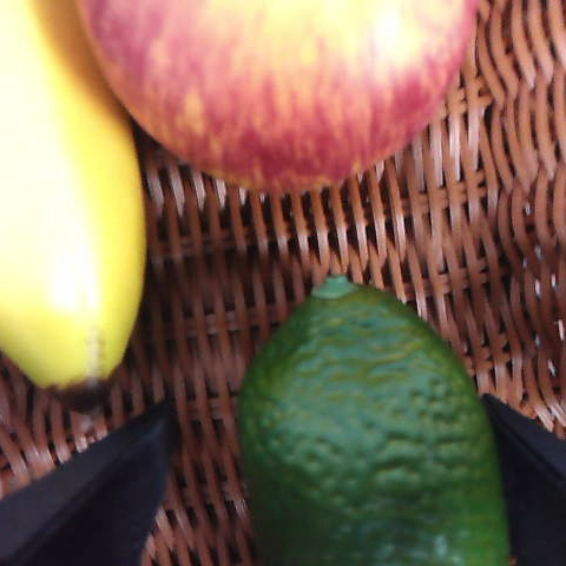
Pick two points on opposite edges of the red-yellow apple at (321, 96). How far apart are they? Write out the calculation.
Physical size ≈ 5.8 cm
Opposite edges: (117, 96), (443, 96)
Size in the image = 443 - 117 = 326 px
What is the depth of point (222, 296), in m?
0.144
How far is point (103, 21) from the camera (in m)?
0.087
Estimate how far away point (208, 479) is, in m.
0.146
